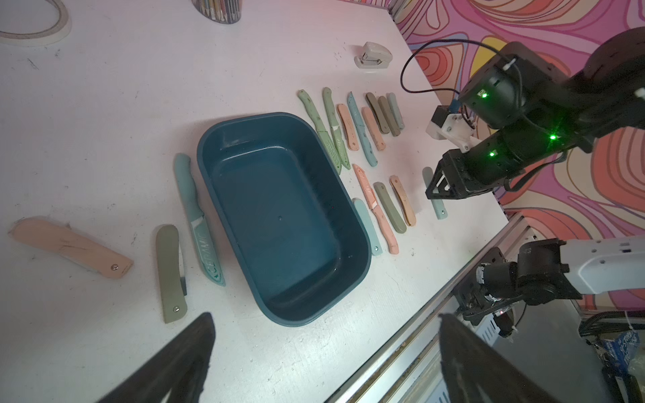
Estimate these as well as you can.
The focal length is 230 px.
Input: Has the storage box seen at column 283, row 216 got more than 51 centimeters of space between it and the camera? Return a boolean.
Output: false
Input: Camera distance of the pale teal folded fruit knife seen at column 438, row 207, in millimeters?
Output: 478 millimeters
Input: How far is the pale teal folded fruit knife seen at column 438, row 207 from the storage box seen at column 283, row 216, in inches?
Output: 13 inches
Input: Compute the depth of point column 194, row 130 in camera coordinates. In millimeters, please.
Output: 321 millimeters
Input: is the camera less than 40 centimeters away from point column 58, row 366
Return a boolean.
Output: true
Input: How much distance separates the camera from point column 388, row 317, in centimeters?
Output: 35 centimeters
